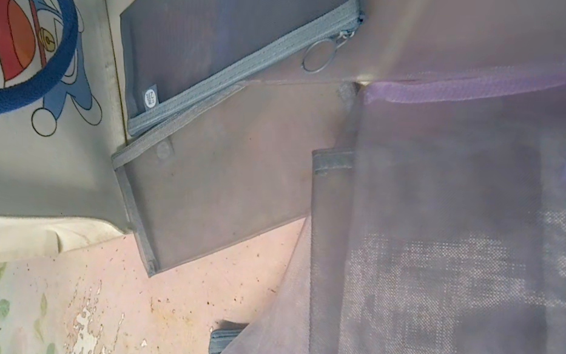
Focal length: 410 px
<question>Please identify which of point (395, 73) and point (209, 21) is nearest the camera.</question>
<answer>That would be point (395, 73).</answer>
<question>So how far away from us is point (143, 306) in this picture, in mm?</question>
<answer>Depth: 363 millimeters.</answer>
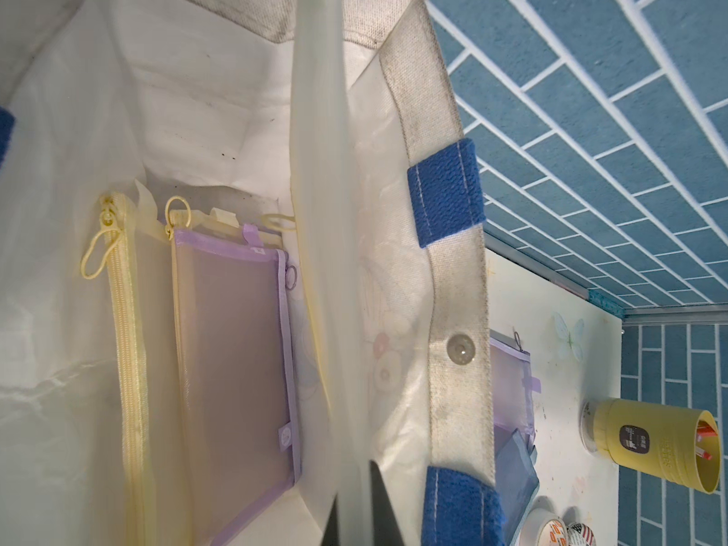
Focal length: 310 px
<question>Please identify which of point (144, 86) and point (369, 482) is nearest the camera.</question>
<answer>That would be point (369, 482).</answer>
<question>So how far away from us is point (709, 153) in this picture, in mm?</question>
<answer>Depth: 292 millimeters.</answer>
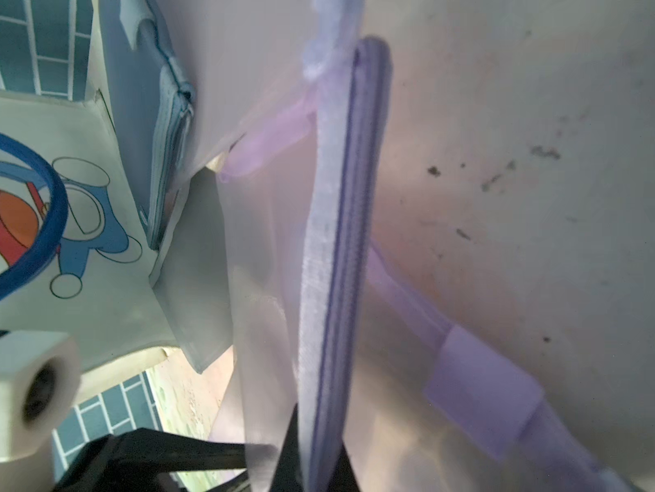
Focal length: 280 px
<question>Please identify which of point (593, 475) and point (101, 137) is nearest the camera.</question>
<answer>That would be point (593, 475).</answer>
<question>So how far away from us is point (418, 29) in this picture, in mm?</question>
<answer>Depth: 81 millimeters.</answer>
